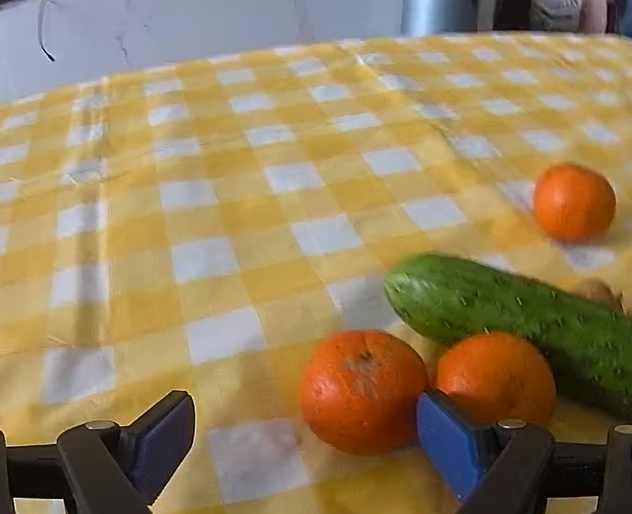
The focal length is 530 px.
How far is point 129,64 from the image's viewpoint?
148.1cm

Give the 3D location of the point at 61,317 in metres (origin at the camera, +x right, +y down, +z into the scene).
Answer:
(-0.116, 0.027, 0.223)

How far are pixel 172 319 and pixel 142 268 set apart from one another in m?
0.04

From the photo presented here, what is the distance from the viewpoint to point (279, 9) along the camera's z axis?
1.54 metres

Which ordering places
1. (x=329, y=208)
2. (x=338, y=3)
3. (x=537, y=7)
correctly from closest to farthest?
(x=329, y=208) < (x=338, y=3) < (x=537, y=7)

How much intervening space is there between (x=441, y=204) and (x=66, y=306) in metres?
0.20

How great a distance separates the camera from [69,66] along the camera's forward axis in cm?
140.8

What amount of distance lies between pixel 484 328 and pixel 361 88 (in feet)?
0.90

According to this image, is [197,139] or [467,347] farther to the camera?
[197,139]

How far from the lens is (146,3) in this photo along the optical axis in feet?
4.58

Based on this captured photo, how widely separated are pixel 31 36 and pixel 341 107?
136.9cm

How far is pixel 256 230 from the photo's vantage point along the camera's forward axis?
271mm

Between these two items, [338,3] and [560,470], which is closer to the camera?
[560,470]

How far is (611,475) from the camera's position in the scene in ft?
0.24

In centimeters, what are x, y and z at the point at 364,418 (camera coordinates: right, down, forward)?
(1.5, 5.0, 16.0)

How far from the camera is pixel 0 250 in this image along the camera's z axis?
0.851ft

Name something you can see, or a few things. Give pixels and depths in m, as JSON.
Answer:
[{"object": "yellow checked tablecloth", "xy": [160, 225], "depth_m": 0.274}]

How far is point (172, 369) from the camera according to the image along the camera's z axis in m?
0.20
